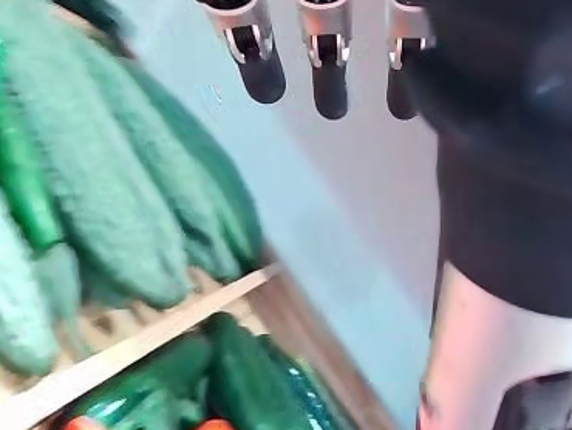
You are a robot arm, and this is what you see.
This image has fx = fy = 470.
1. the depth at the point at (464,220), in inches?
Roughly 2.6 in
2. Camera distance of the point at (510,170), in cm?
Roughly 5.5 cm
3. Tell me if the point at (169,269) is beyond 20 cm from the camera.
Yes
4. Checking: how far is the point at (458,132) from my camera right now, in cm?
Roughly 5.8 cm
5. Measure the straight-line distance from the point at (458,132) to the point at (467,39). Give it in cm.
Roughly 1.1 cm
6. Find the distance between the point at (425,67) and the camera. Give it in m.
Roughly 0.062 m
